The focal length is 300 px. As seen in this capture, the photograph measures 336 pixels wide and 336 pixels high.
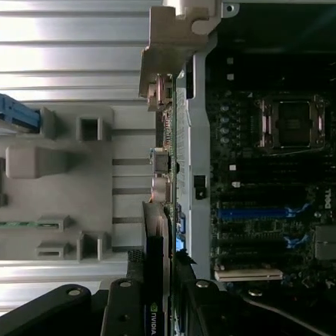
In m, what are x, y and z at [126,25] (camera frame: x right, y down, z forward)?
(-0.056, -0.194, 0.405)

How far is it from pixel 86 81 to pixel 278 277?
14.27 inches

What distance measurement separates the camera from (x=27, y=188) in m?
0.391

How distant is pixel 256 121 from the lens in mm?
407

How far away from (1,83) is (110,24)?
0.168 meters

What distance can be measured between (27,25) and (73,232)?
0.287 metres

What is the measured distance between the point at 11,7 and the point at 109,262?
0.371 metres

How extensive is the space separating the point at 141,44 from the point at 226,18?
0.596 feet

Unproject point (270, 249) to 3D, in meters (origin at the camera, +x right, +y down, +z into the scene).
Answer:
(0.136, 0.109, 0.414)

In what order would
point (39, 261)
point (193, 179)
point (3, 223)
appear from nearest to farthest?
1. point (193, 179)
2. point (3, 223)
3. point (39, 261)

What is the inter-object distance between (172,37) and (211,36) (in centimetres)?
15.9

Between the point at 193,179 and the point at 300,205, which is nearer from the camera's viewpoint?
the point at 193,179

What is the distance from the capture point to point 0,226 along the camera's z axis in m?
0.366

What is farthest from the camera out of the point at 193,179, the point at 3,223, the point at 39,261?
the point at 39,261

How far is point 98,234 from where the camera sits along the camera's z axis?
402mm

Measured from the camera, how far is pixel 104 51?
0.404 metres

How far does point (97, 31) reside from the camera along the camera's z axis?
402 mm

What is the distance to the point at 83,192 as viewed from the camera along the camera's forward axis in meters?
0.402

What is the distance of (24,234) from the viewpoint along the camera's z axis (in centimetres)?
39.3

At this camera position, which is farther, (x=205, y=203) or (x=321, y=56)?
(x=321, y=56)

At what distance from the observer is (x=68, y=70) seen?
15.73 inches

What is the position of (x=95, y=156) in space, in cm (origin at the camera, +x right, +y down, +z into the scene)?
(-9.9, -1.6, 40.3)

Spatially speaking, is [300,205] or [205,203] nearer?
[205,203]
